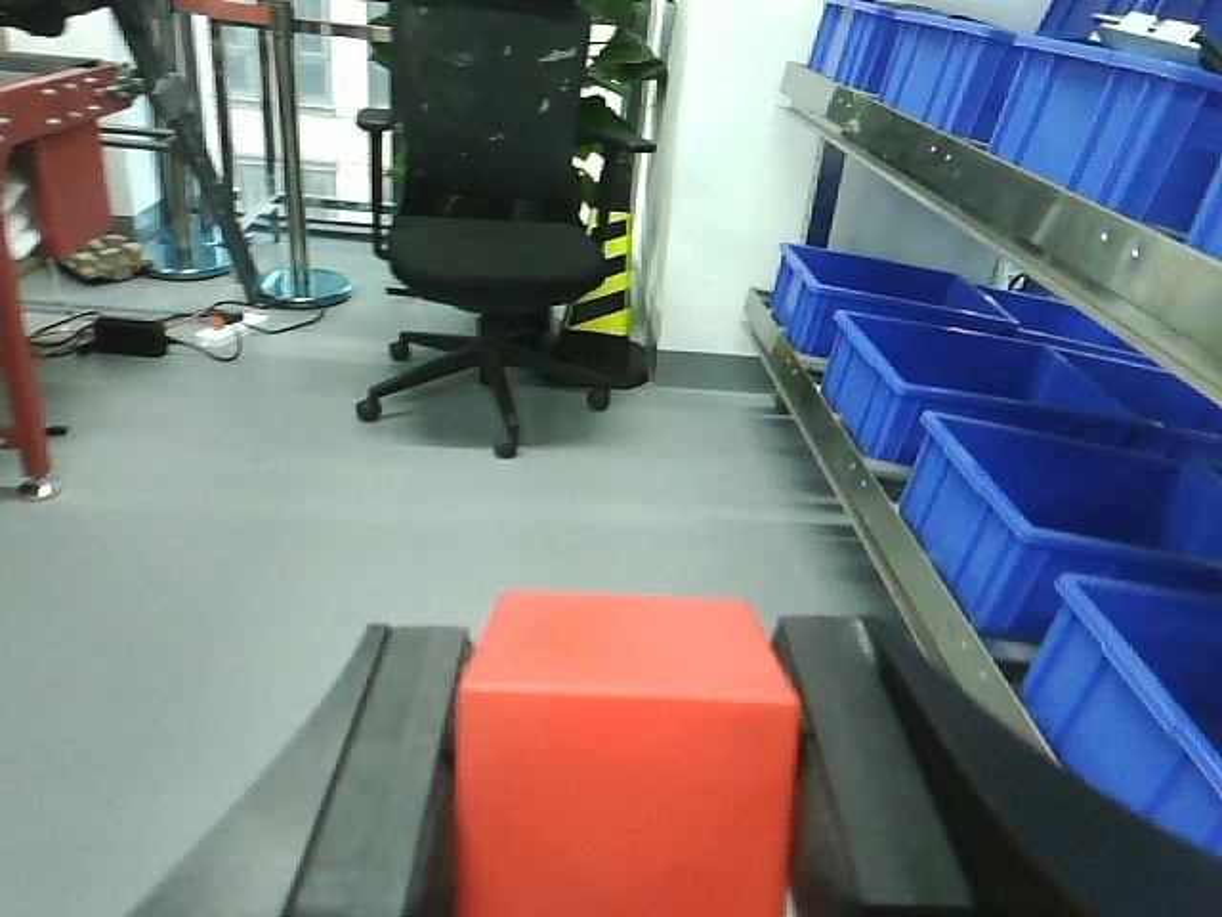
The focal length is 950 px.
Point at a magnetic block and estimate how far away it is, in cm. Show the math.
Location: (631, 725)
Opposite edges: (457, 754), (795, 754)
Span in pixels = 795 - 457 = 338 px
Real span ~ 3.3 cm
Distance = focal length * real span / span in pixels = 950 * 3.3 / 338 = 9.3 cm
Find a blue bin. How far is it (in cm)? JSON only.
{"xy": [1121, 688], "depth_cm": 97.0}
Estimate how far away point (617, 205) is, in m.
2.425
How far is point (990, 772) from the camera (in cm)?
7.9
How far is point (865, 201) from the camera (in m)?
2.474
